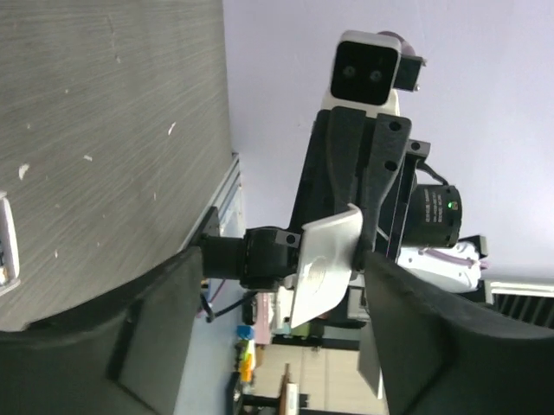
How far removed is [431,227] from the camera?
0.997 ft

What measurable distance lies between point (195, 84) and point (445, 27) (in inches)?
17.53

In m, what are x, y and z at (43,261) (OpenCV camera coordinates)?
(-0.153, 0.036, 0.248)

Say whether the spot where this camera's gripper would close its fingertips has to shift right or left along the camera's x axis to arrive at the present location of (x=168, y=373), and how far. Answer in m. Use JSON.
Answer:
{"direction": "left", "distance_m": 0.032}

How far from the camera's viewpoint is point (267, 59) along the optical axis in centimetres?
69.1

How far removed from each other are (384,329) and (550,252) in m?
0.938

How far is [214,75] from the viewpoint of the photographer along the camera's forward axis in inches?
24.27

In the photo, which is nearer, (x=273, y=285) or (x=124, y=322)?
(x=124, y=322)

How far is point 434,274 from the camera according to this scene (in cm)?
44.9

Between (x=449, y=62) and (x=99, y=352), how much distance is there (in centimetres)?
74.7

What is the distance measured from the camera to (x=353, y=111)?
236 millimetres

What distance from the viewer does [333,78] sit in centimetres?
25.8

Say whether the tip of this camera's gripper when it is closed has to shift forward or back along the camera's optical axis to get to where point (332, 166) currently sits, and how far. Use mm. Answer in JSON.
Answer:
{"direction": "forward", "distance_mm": 60}

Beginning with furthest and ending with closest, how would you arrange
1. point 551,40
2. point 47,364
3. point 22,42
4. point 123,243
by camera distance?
point 551,40 > point 123,243 > point 22,42 > point 47,364

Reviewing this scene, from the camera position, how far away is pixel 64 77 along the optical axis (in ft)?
0.853

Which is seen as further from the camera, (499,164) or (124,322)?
(499,164)

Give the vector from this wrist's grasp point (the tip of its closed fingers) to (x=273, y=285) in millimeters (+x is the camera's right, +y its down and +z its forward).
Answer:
(-6, 87, 357)

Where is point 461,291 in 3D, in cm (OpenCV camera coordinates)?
(24.3, 11.1, 48.1)

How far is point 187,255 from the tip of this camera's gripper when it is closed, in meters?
0.037

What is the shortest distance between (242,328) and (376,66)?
748 millimetres

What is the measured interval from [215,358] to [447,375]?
26.63 inches

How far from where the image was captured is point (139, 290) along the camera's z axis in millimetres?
98

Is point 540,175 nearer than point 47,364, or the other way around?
point 47,364

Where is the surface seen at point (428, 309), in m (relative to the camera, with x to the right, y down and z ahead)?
(0.034, 0.023, 0.083)

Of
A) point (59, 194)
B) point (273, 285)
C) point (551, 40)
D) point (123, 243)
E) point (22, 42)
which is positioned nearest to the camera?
point (22, 42)

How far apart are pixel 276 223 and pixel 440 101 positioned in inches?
16.83

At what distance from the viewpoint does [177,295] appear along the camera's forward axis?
11.6 cm
